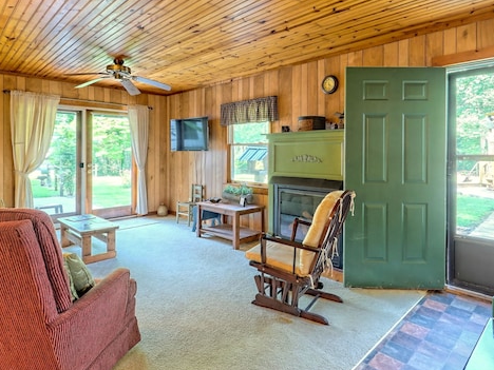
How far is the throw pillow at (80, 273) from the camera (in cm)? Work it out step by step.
Opposite edges: (65, 252), (77, 299)
Actual size ≈ 26.5 cm
Size in pixels = √((77 - 65)² + (299 - 252)²) = 49 px
Focal length ≈ 300 px
Depth = focal length × actual size / size in pixels = 300 × 26.5 / 49 = 162.2 cm
